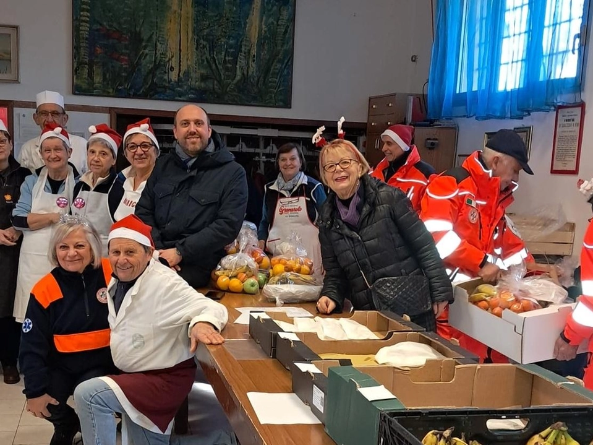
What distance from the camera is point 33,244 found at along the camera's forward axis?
3.30 meters

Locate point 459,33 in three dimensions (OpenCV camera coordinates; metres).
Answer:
(1.50, -1.74, 5.28)

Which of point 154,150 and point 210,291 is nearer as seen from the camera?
point 210,291

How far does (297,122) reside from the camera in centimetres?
638

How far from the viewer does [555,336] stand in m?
2.40

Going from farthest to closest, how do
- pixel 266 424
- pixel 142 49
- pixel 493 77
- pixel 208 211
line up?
pixel 142 49 > pixel 493 77 > pixel 208 211 > pixel 266 424

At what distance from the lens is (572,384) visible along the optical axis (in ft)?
4.20

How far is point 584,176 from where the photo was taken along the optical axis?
4048 mm

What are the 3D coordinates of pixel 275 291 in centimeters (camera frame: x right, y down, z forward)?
(-9, 29, 240)

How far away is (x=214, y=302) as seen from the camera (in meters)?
2.14

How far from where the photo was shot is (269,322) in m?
1.78

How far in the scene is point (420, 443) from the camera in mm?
899

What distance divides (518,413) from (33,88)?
5725mm

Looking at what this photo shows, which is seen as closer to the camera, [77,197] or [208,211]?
[208,211]

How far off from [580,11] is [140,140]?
3.13 metres

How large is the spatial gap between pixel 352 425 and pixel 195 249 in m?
1.56

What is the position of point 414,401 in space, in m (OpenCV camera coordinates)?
(0.28, 0.43, 1.37)

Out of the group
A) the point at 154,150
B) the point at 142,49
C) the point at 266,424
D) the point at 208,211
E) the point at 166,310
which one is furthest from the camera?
the point at 142,49

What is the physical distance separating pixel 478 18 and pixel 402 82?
64.9 inches

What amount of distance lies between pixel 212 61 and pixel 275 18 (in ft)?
2.79

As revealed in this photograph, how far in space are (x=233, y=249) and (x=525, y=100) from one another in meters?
2.75

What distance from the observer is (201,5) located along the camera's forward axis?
5.94 metres

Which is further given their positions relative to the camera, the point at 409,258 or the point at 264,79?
the point at 264,79
